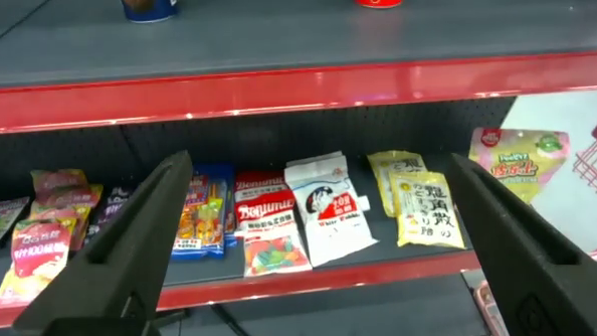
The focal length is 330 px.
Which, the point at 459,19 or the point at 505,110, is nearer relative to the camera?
the point at 459,19

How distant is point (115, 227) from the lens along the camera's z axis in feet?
0.286

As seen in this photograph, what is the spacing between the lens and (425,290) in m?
0.999

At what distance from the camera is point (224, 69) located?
12.32 inches

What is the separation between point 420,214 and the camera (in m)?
0.673

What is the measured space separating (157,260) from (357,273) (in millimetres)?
584

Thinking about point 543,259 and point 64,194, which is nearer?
point 543,259

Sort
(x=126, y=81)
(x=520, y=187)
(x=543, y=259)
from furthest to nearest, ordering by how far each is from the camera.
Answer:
(x=520, y=187) > (x=126, y=81) > (x=543, y=259)

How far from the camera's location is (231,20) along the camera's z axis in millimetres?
410

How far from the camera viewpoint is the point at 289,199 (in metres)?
0.668

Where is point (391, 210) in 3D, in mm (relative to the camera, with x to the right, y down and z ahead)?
(197, 92, 699)

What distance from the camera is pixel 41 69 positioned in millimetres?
316

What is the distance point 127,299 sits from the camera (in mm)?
76

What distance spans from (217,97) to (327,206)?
0.400m

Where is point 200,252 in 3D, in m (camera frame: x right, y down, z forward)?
(-0.182, 0.156, 0.602)

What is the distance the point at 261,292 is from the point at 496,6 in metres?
0.576

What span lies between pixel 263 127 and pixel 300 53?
0.404 metres
